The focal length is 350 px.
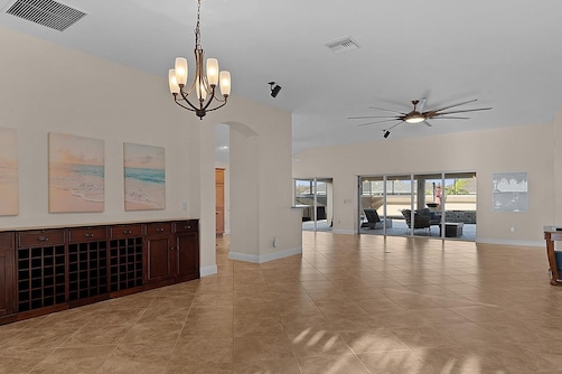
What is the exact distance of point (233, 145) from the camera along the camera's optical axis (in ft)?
23.2

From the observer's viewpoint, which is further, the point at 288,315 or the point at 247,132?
the point at 247,132

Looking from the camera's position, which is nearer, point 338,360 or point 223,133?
point 338,360

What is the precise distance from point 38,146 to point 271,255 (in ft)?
13.7

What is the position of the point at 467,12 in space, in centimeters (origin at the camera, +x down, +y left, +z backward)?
(-170, -183, -340)

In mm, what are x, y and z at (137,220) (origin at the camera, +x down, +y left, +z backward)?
(469, 2001, -4903)

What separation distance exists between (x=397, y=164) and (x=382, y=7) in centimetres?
798

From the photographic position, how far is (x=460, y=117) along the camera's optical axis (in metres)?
7.84

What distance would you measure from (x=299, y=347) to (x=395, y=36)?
343cm

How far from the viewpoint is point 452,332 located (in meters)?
3.12

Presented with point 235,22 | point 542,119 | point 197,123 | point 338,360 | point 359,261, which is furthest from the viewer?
point 542,119

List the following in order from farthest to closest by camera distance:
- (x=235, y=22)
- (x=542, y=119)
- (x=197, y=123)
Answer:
1. (x=542, y=119)
2. (x=197, y=123)
3. (x=235, y=22)

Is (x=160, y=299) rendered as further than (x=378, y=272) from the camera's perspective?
No

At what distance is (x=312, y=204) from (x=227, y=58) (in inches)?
363

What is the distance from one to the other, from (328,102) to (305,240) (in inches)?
188

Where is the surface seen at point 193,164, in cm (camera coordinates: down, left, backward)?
(-36, 138, -557)

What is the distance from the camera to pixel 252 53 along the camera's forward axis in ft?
14.5

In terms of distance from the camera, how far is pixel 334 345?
289 cm

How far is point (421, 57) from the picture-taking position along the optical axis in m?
4.51

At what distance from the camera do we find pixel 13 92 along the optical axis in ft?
12.8

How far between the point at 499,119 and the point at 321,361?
309 inches

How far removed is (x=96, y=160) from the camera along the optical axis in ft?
14.9

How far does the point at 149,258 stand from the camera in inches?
189
